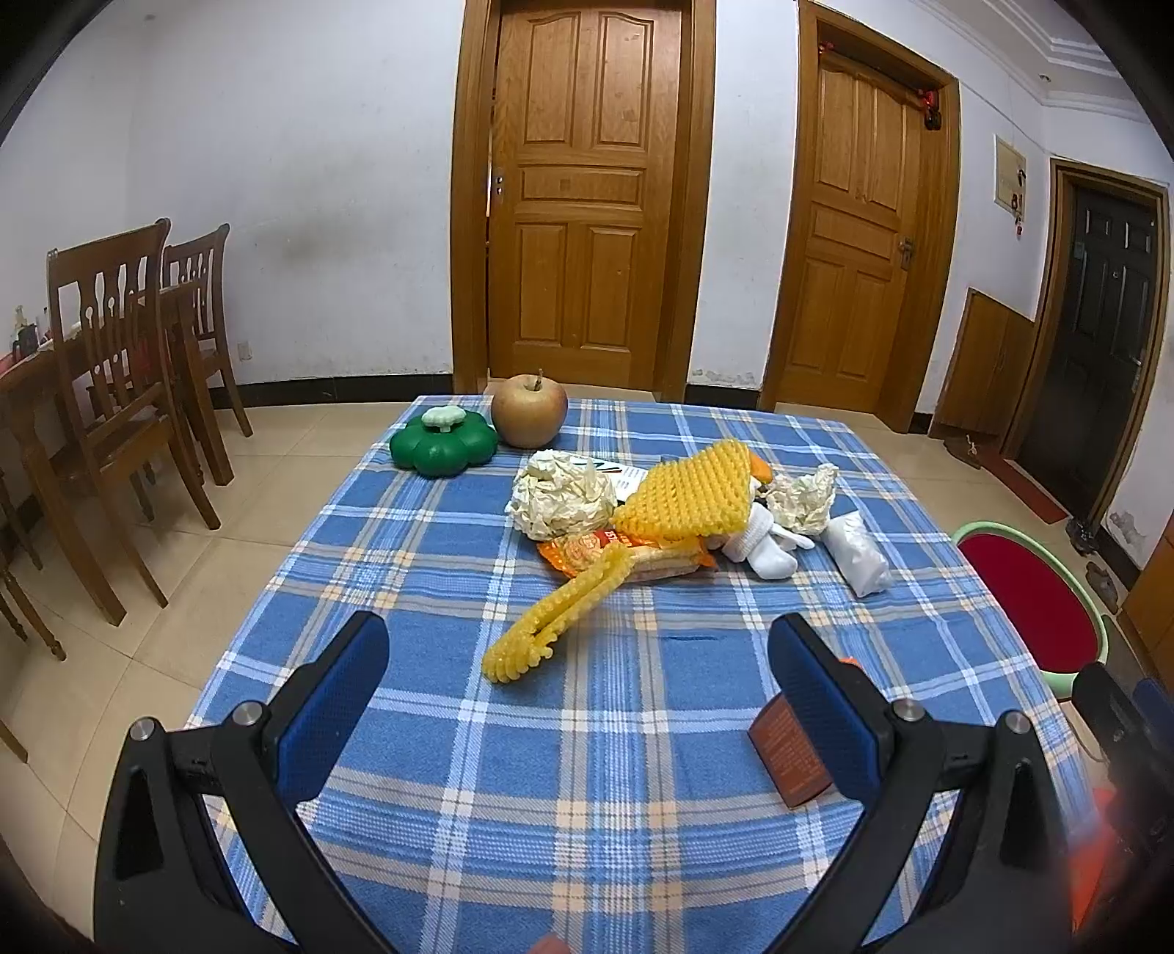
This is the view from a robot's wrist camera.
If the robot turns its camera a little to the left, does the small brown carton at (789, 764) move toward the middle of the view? no
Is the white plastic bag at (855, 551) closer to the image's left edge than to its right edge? no
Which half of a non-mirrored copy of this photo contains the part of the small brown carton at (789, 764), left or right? right
